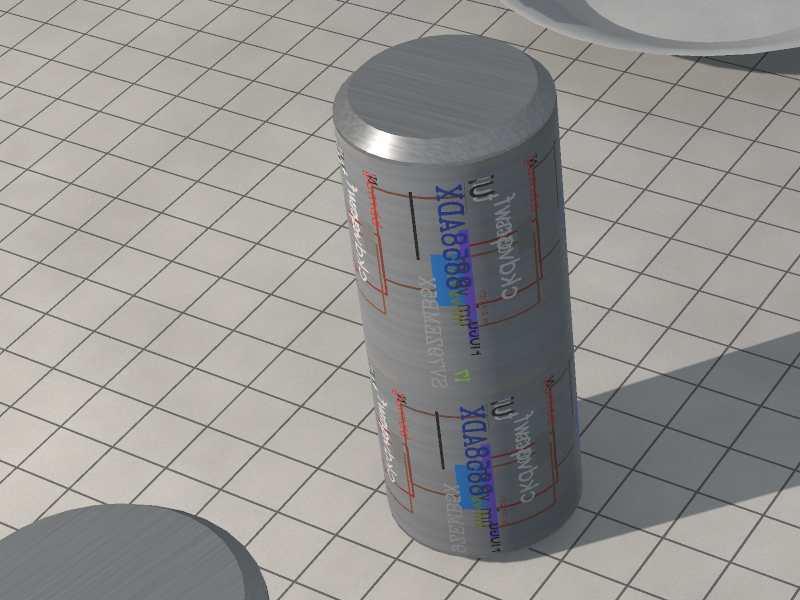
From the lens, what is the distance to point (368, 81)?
514 mm

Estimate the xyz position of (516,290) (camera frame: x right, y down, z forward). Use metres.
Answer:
(0.028, -0.002, 0.519)

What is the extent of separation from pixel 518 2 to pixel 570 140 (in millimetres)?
62

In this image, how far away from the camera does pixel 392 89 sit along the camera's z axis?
51.0 cm

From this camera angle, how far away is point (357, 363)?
25.32 inches

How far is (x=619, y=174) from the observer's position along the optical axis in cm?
70.5

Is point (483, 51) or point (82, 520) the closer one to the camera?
point (82, 520)

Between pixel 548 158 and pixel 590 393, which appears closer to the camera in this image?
pixel 548 158

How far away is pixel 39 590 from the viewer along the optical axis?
1.339 ft

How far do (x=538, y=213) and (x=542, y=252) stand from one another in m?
0.012

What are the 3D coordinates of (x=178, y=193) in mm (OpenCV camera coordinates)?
(-74, -35, 722)

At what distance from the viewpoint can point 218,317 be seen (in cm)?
66.7

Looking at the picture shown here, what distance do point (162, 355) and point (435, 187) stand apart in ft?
0.602

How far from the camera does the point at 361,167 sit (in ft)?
1.650

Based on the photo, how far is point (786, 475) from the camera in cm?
58.7

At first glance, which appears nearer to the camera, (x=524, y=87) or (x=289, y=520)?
(x=524, y=87)

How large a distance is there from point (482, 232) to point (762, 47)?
242 mm
